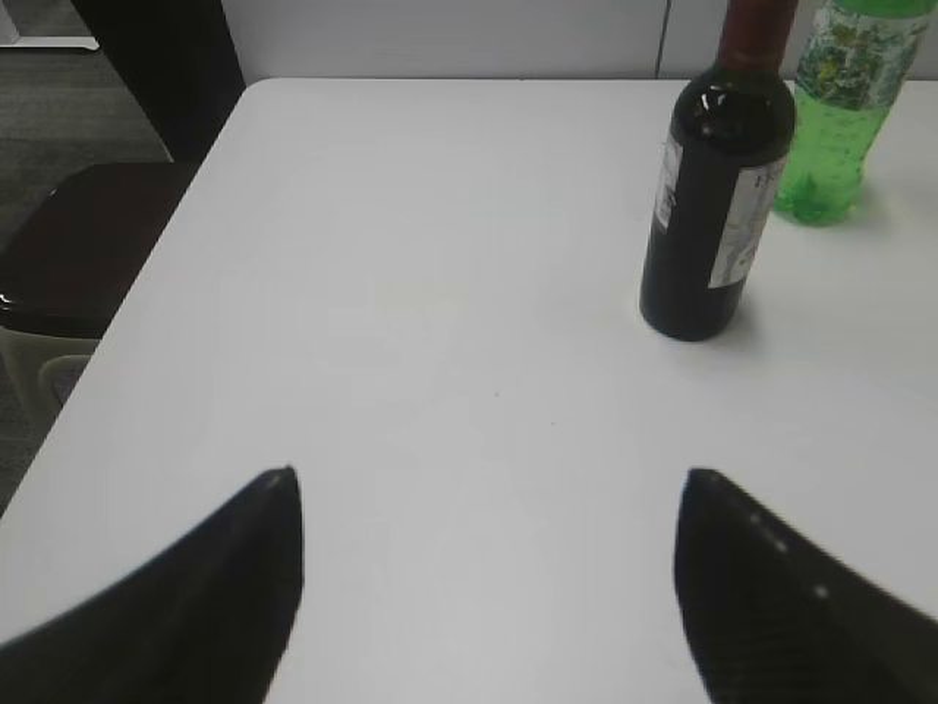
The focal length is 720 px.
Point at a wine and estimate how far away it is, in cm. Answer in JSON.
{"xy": [715, 191], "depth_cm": 35.2}
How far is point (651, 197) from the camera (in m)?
0.529
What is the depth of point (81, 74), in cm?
215.8
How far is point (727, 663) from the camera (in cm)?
9.8
